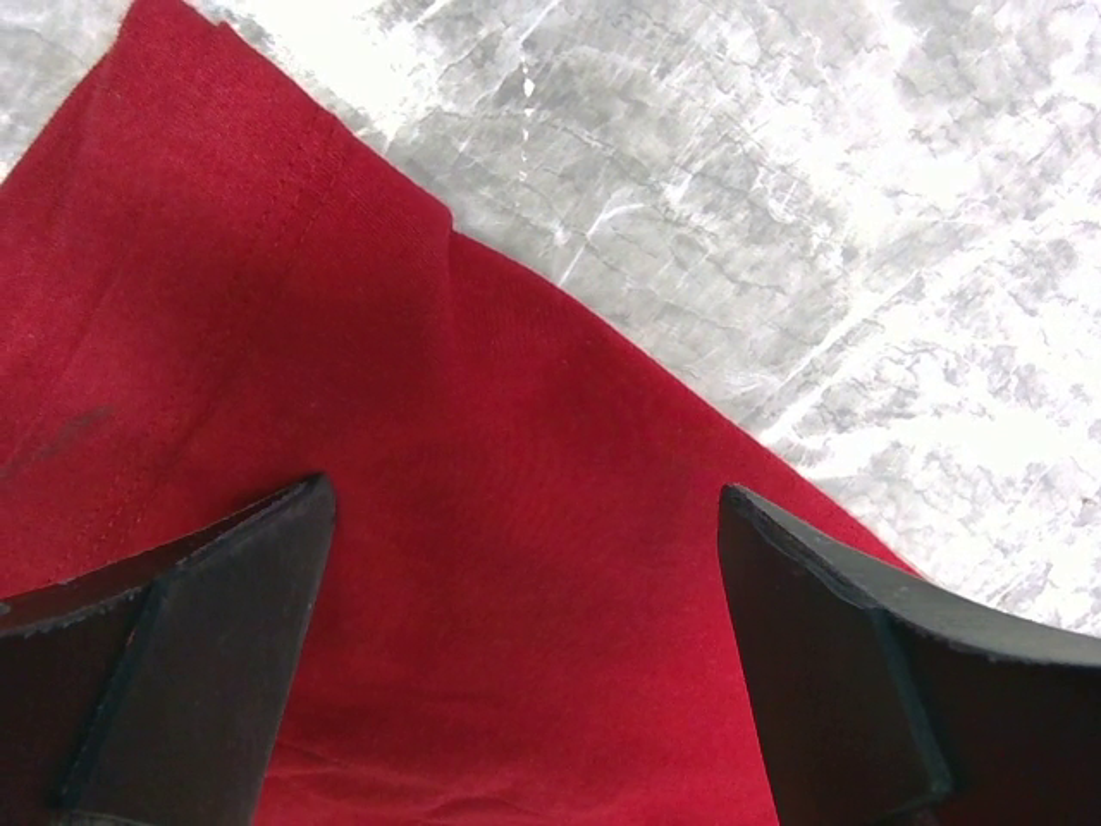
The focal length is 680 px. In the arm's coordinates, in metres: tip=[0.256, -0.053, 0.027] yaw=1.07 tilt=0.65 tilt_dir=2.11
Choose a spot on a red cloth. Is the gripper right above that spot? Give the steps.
Red cloth: pixel (243, 310)
Going straight down, the gripper lands at: (502, 473)
Error right in the picture ≈ -0.053 m
Error up in the picture ≈ 0.042 m
Picture right, in the arm's axes = (cos(yaw), sin(yaw)) = (cos(1.07), sin(1.07)) = (0.480, 0.877)
Picture up, in the arm's axes = (-sin(yaw), cos(yaw)) = (-0.877, 0.480)
Move = error right × picture right + error up × picture up = -0.053 × (0.480, 0.877) + 0.042 × (-0.877, 0.480) = (-0.062, -0.026) m
New position = tip + move = (0.256, -0.053) + (-0.062, -0.026) = (0.194, -0.079) m
Length of the move = √((-0.062)² + (-0.026)²) = 0.067 m
Lined up (within 0.02 m)? 0.067 ≥ 0.02, so no
